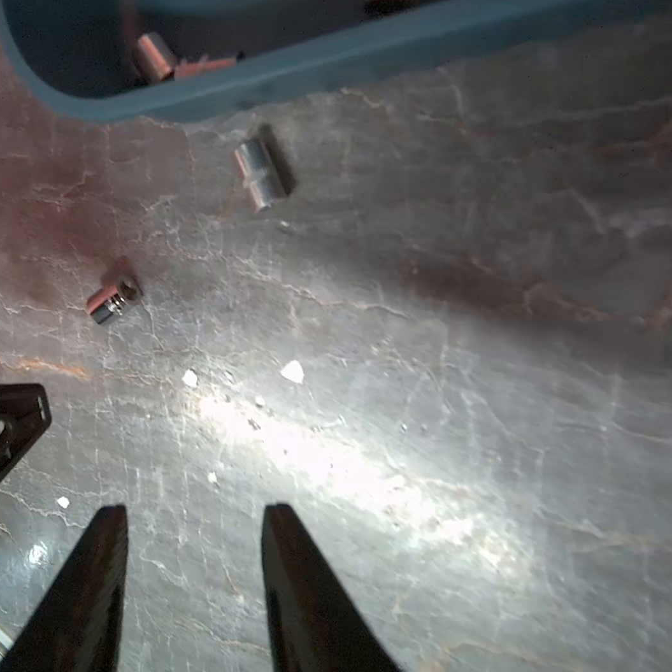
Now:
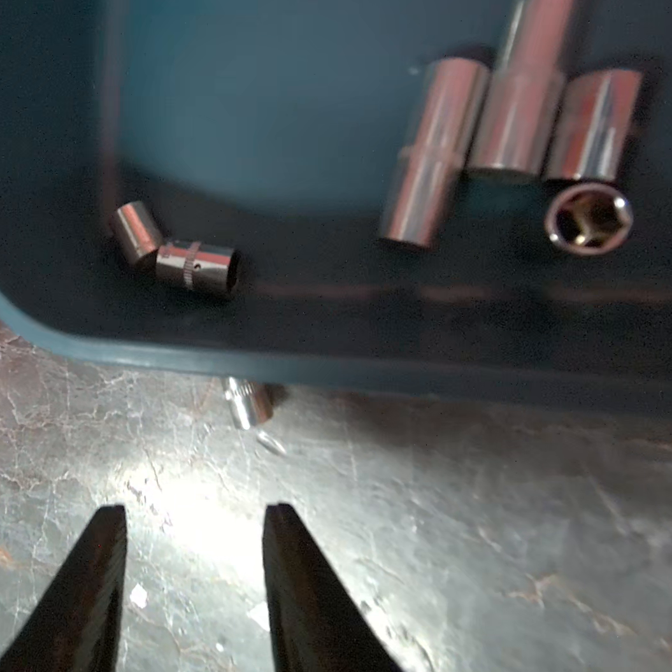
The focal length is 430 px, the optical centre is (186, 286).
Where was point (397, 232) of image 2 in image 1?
out of view
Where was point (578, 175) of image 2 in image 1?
out of view
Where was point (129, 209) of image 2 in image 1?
[146, 39]
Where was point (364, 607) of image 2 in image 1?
[374, 344]
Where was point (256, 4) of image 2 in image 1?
out of view
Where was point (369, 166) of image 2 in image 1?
out of view
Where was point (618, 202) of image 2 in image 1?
out of view
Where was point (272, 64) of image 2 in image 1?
out of view
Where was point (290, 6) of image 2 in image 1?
out of view
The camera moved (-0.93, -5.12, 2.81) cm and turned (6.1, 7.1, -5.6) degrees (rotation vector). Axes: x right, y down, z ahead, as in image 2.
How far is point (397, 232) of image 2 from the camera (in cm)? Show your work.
In image 1: out of view, so can't triangulate
Depth ≈ 12.1 cm
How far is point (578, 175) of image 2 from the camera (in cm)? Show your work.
In image 1: out of view, so can't triangulate
Depth ≈ 10.5 cm
